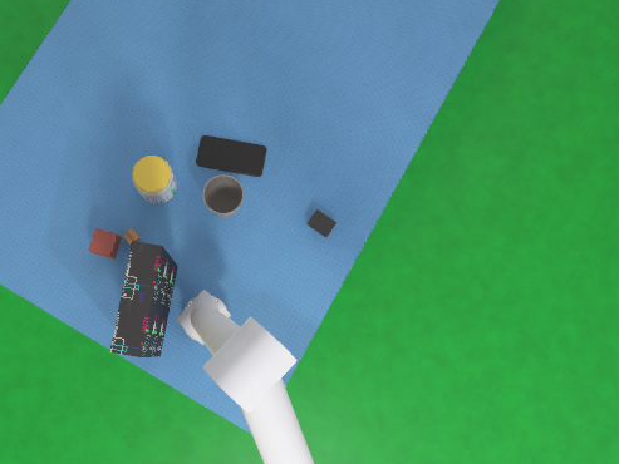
What's the z-distance of the jar located at 155,179 from the camera?
A. 2.24 meters
B. 1.30 meters

B.

Distance of point 163,316 from the lens?
A. 1.90 meters
B. 1.28 meters

B.

Is the box located at 145,301 more remote from the camera than the block located at 322,223?
A. Yes
B. No

B.

At what distance from the camera does the phone located at 231,156 appear?
A. 2.86 meters
B. 1.42 meters

B.

